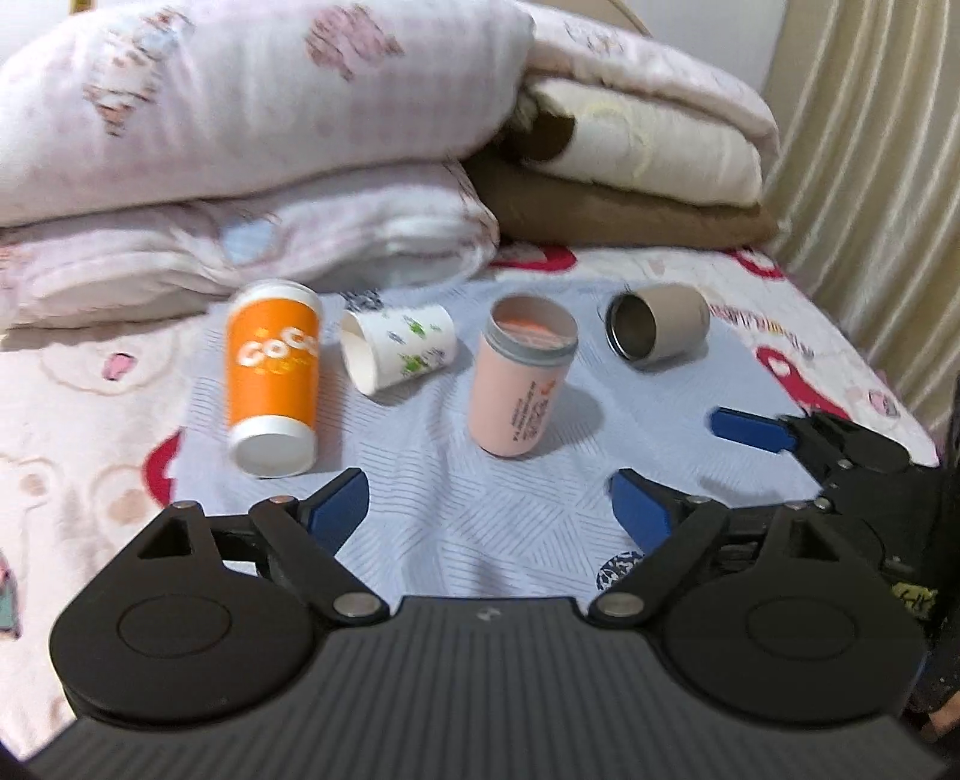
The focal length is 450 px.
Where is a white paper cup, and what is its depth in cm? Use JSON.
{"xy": [388, 348], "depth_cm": 32.6}
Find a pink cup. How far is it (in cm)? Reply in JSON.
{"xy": [528, 342], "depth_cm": 26.3}
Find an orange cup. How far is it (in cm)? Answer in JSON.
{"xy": [275, 318], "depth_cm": 30.1}
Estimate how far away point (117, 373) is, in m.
0.33
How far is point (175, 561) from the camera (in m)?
0.06
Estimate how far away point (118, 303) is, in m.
0.34
